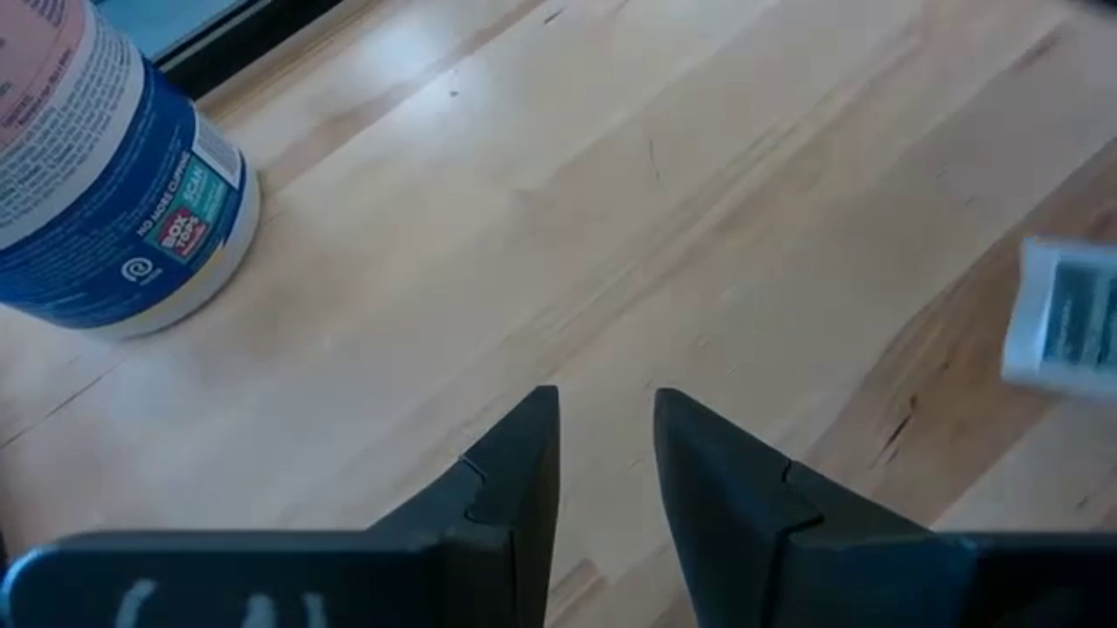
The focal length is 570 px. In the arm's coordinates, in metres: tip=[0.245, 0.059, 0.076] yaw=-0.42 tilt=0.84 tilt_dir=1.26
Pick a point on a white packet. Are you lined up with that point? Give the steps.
White packet: pixel (1060, 342)
Where the gripper would land if lowered straight down: (626, 494)
Gap right in the image ≈ 0.136 m
Gap up in the image ≈ 0.040 m
Image right, in the arm's axes = (cos(yaw), sin(yaw)) = (cos(-0.42), sin(-0.42)) = (0.913, -0.408)
Image up, in the arm's axes = (-sin(yaw), cos(yaw)) = (0.408, 0.913)
Move = gap right × image right + gap up × image up = 0.136 × (0.913, -0.408) + 0.040 × (0.408, 0.913) = (0.140, -0.019) m
Goal = tip + move = (0.245, 0.059) + (0.140, -0.019) = (0.385, 0.040) m
Distance to move = √(0.140² + (-0.019)²) = 0.141 m
Lined up (within 0.02 m)? 0.141 ≥ 0.02, so no
